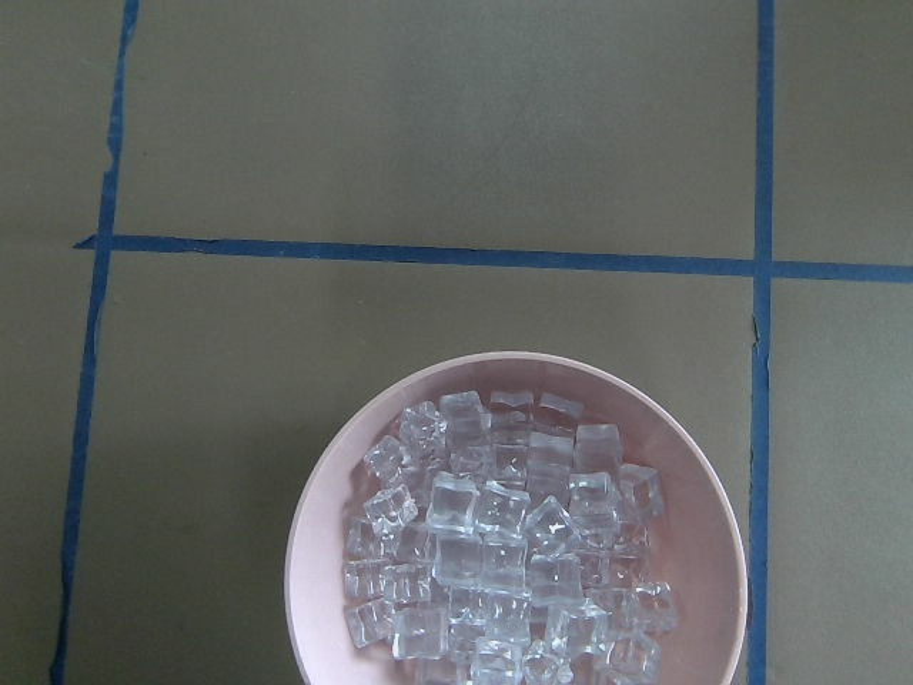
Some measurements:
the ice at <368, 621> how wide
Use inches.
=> approx. 0.9 in
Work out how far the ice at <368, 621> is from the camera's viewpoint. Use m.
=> approx. 0.335 m
